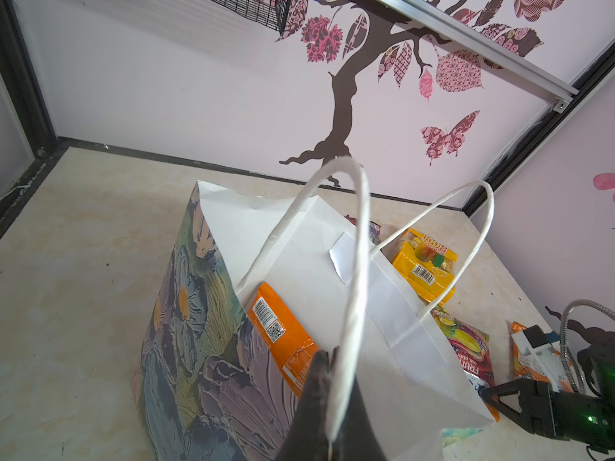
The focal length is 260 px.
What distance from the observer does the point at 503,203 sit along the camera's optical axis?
2.724ft

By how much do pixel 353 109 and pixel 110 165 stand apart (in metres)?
0.528

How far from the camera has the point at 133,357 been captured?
0.348m

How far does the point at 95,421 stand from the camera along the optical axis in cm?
30.4

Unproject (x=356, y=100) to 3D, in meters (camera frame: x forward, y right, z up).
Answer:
(0.605, 0.121, 0.295)

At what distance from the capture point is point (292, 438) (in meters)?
0.061

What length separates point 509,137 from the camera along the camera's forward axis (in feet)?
2.522

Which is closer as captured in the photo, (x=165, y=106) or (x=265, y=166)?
(x=165, y=106)

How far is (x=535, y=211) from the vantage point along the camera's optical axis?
738 millimetres

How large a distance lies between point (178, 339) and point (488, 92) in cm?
85.2

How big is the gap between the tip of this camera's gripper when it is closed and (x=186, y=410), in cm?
13.7

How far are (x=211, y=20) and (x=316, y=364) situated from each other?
563 millimetres

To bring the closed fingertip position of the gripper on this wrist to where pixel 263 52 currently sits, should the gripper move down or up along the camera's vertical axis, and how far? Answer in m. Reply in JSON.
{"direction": "up", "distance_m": 0.377}

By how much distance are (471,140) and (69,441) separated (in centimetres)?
99.5

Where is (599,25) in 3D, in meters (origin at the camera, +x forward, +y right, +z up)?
(0.551, 0.715, 0.469)

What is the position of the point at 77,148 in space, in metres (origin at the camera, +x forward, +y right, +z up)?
(0.527, -0.440, 0.150)

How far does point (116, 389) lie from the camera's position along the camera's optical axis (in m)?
0.325

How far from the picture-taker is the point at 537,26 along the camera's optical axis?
0.534m

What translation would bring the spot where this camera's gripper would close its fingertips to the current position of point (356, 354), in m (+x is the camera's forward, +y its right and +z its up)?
(-0.016, 0.008, 0.011)

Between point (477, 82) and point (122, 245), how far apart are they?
2.793ft

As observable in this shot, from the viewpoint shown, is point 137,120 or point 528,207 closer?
point 137,120

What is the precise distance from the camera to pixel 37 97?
0.479 m

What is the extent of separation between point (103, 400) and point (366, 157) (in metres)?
0.684

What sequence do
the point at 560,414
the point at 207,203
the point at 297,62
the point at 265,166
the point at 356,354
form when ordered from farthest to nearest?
the point at 265,166 > the point at 297,62 > the point at 560,414 > the point at 207,203 > the point at 356,354

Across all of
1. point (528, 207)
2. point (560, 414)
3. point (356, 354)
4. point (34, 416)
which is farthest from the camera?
point (528, 207)

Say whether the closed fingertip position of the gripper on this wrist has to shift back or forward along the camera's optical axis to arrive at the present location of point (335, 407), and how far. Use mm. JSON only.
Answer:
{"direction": "back", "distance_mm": 27}
